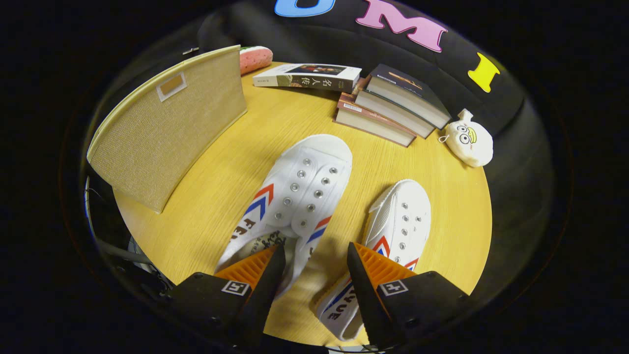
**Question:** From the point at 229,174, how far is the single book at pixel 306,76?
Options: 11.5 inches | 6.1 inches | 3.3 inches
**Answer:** 11.5 inches

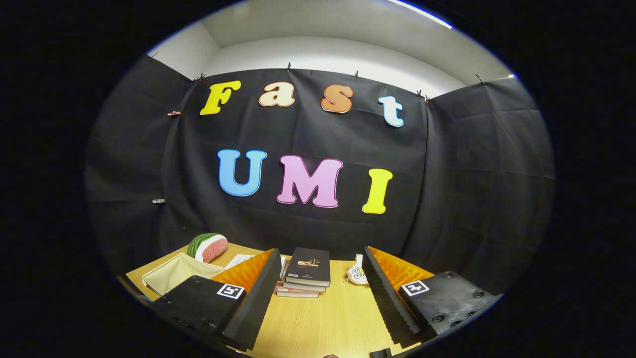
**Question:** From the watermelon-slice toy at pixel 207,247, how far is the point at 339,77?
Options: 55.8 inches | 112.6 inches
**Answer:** 55.8 inches

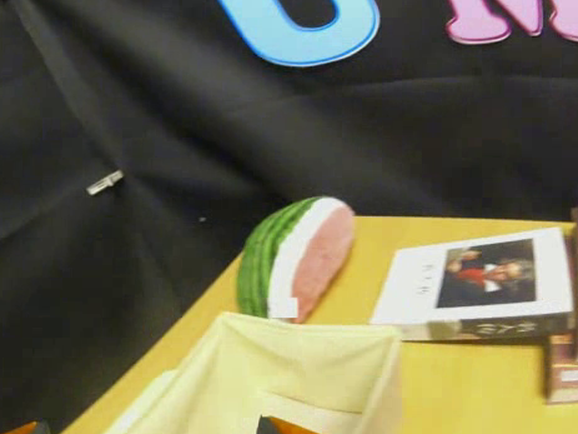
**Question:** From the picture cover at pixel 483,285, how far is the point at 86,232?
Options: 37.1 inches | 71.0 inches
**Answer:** 37.1 inches

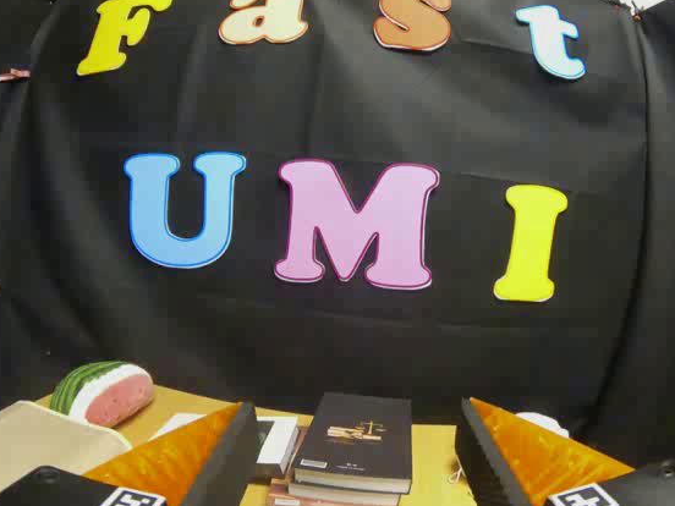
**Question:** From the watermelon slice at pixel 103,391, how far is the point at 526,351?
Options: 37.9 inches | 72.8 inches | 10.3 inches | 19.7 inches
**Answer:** 37.9 inches

